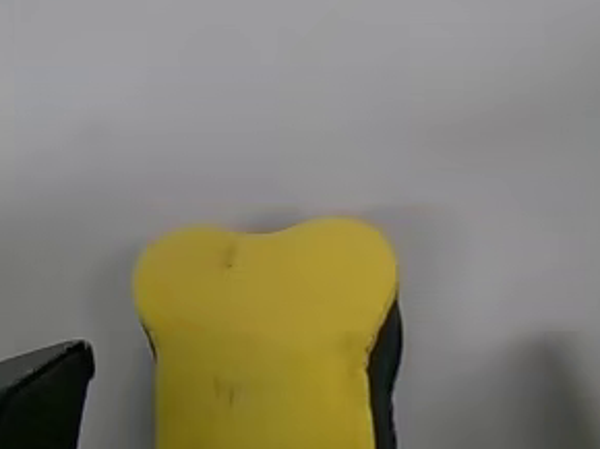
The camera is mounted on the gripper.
Q1. How far away from the viewer does the surface at 340,385 sit, in inches? Reply in plain English.
A1. Close to 4.0 in.

Q2. How far away from the viewer does the surface at 358,358 sit, in inches? Reply in plain English.
A2. Close to 4.0 in.

Q3. How far away from the viewer does the surface at 416,207 sit, in inches? Reply in plain English.
A3. Close to 5.2 in.

Q4. How far away from the viewer does the surface at 334,402 sit, in inches? Reply in plain English.
A4. Close to 3.9 in.

Q5. How far away from the viewer does the surface at 400,404 sit, in inches? Reply in plain English.
A5. Close to 4.6 in.

Q6. How far away from the viewer does the surface at 392,315 sit, in inches? Reply in plain English.
A6. Close to 4.4 in.

Q7. What is the depth value of the surface at 493,286, in inches? Reply in plain English.
A7. Roughly 4.9 in from the viewpoint.

